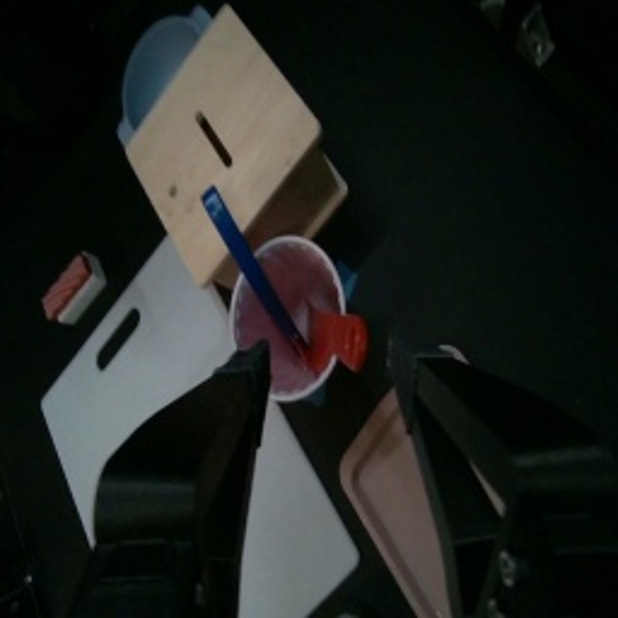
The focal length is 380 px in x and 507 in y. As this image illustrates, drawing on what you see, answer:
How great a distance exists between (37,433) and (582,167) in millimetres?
696

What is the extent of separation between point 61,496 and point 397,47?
1.940ft

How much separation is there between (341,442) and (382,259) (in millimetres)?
151

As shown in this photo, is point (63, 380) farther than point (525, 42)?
Yes

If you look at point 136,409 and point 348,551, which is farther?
point 136,409

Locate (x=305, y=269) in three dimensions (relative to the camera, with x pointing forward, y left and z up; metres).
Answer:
(0.359, 0.006, 0.029)

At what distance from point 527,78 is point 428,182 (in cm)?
12.4

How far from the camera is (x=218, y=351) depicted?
44.7 centimetres

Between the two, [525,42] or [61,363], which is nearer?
[525,42]

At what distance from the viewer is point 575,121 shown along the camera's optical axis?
36.2 centimetres

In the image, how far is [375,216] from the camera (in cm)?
41.2

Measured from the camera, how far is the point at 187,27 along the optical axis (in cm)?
47.8

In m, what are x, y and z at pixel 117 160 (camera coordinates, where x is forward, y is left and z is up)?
(0.539, 0.280, 0.161)

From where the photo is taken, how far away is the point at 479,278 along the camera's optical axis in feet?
1.219

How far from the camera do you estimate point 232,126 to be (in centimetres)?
35.1

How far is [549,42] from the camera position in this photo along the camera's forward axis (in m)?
0.372

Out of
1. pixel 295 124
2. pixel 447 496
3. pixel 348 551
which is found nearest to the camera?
pixel 447 496

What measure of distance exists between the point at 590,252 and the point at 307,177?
26.8 centimetres

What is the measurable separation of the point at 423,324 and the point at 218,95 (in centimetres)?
26.3

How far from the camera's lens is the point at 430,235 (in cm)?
39.2

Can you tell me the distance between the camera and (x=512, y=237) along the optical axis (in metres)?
0.367

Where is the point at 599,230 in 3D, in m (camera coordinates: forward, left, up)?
(0.346, -0.267, 0.055)

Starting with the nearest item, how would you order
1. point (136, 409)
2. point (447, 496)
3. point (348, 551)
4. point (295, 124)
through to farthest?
point (447, 496) → point (295, 124) → point (348, 551) → point (136, 409)
